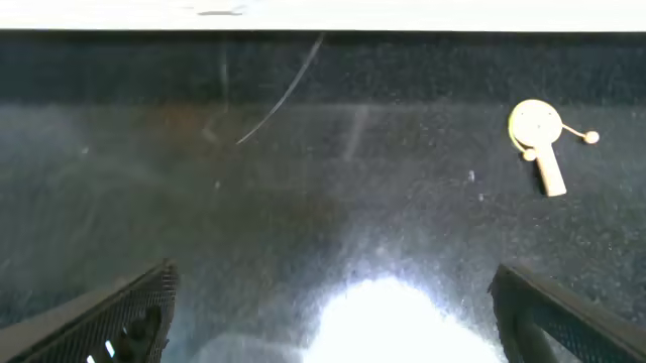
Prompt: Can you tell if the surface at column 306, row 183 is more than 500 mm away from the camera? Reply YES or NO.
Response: NO

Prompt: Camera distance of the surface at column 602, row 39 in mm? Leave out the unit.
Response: 372

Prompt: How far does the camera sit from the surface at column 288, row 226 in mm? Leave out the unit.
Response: 320

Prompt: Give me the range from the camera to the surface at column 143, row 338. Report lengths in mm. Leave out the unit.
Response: 91

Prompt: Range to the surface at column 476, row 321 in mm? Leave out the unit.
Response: 298

